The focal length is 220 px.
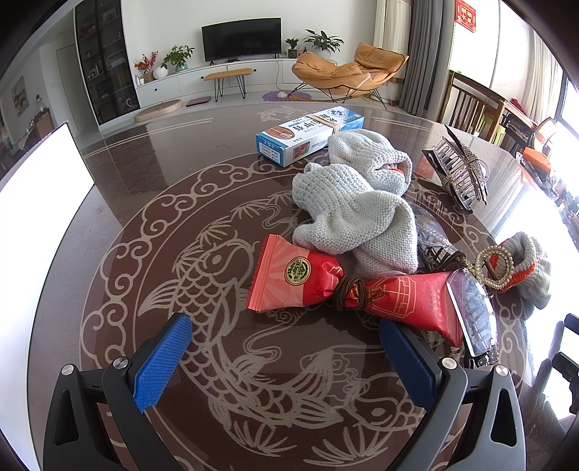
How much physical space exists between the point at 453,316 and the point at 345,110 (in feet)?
0.892

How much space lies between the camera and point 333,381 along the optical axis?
9.9 cm

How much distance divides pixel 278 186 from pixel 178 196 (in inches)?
3.59

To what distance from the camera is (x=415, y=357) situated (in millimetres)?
72

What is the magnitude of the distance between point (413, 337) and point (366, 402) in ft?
0.143

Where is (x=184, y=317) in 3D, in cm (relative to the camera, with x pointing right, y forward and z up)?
(-5.3, 10.8, -3.6)

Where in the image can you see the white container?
(40, 188)

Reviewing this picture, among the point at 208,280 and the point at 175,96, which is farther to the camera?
the point at 175,96

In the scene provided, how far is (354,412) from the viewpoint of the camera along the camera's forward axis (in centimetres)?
8.8

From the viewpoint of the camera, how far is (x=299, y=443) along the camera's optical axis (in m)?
0.079

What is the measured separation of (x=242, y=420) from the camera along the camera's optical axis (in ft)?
0.285

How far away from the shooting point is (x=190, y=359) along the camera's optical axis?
0.105 m

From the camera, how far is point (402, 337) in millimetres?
86

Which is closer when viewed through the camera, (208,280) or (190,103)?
(208,280)

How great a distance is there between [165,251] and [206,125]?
23.8 cm

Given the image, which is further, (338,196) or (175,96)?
(175,96)

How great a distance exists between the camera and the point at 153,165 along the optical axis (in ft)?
0.734

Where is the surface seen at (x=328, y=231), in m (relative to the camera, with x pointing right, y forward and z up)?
(0.022, 0.109, 0.010)
